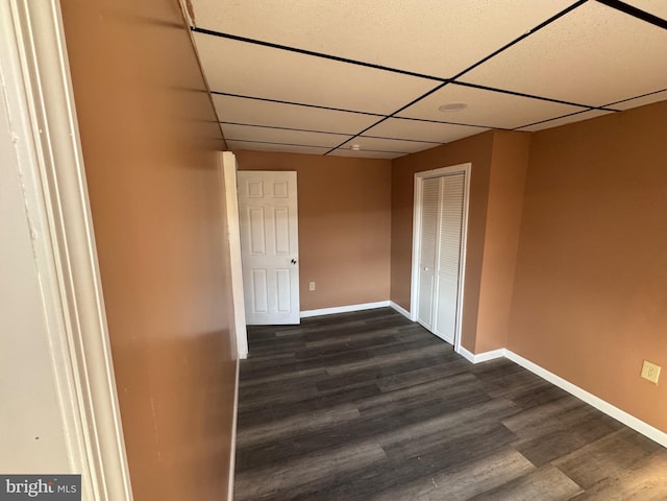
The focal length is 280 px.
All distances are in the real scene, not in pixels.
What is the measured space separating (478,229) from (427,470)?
196cm

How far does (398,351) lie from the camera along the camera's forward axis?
120 inches

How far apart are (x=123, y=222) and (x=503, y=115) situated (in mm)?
2431

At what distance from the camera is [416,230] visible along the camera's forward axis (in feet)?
11.8

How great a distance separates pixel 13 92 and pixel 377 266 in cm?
409

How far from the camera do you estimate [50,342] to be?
0.30 metres

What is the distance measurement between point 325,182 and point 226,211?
5.33ft

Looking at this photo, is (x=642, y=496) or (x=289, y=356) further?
(x=289, y=356)

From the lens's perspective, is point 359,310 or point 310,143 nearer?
point 310,143

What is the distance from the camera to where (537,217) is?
8.30 feet

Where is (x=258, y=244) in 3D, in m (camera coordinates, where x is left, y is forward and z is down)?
(0.93, 3.50, -0.07)

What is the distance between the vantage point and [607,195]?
2.05 metres

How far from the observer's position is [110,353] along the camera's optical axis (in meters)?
0.37

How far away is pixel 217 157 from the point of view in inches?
76.7

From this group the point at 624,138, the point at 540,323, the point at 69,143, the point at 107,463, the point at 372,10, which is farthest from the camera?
the point at 540,323

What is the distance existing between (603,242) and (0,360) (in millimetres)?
2962

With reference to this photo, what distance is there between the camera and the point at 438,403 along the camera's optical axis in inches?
89.0

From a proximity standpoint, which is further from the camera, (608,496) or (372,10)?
(608,496)

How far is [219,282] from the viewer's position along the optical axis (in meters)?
1.67

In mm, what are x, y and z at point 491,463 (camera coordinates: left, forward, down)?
(-971, 1727, 1311)

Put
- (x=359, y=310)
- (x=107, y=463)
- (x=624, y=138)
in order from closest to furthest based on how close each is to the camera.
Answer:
(x=107, y=463)
(x=624, y=138)
(x=359, y=310)

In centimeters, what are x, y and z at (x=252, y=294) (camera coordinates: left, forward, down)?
(103, 358, 56)

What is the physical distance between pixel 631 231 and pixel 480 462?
1.85 metres
